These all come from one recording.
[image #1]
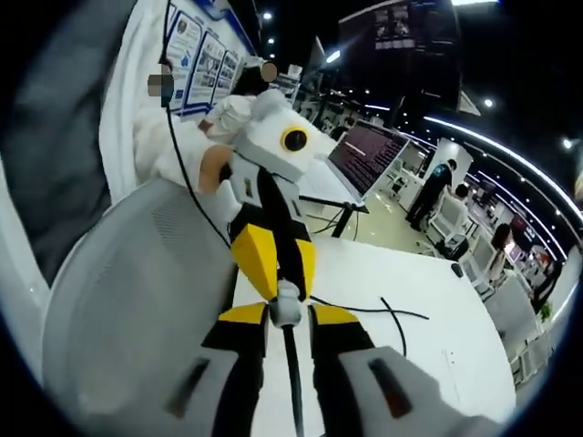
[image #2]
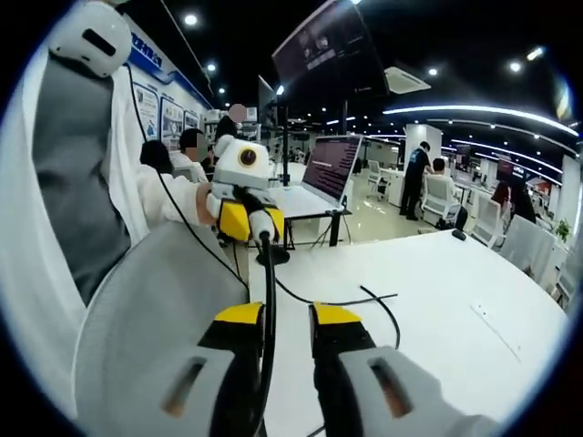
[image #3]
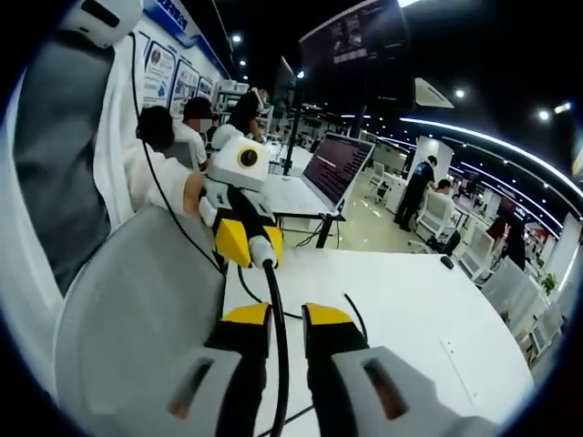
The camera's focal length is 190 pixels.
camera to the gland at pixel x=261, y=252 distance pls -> The depth is 6.2 inches.
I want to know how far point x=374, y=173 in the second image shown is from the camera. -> Maybe 167.8 inches.
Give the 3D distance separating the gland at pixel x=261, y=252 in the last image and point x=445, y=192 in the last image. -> ~112.6 inches
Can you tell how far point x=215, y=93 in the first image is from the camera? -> 100.5 inches.
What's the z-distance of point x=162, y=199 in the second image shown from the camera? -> It's 11.1 inches away.
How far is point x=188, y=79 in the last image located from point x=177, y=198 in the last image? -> About 120.6 inches.
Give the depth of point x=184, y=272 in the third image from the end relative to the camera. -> About 9.6 inches from the camera.
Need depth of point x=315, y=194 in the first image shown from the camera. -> Estimated at 20.7 inches.
